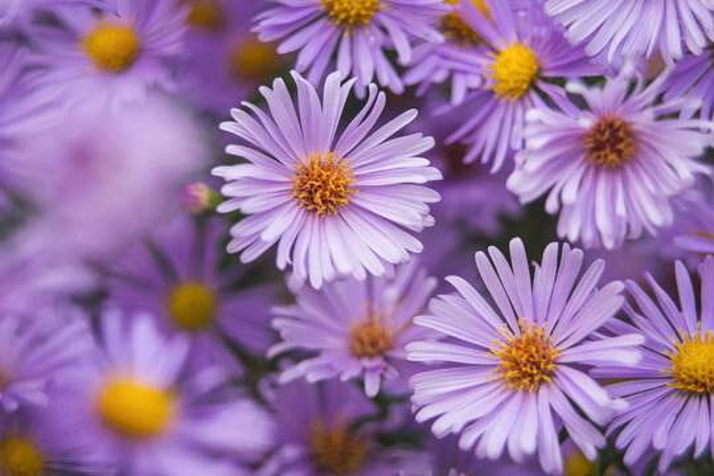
**Check whether the width of the daisy-like flower at column 327, row 184 is under 0.08 metres.**
yes

**How far away from the viewer does the daisy-like flower at column 327, row 184 sit? Roughly is fine.**
0.17 metres

